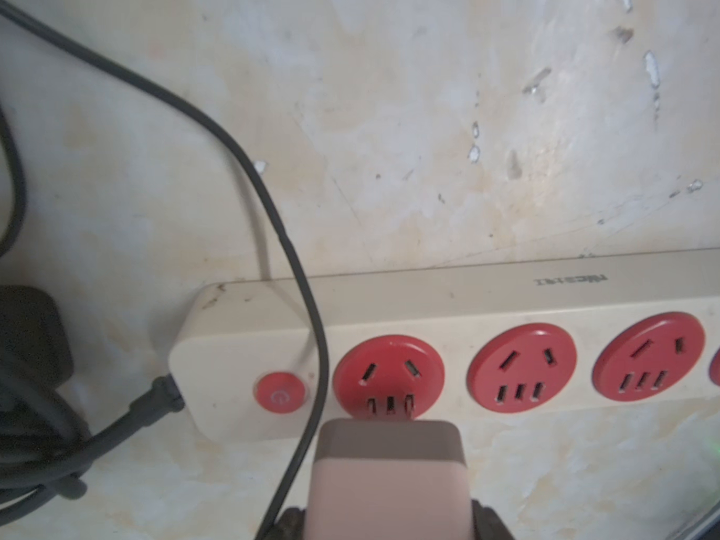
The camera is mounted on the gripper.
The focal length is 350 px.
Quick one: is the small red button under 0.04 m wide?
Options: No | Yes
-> Yes
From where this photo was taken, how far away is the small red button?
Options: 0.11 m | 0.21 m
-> 0.11 m
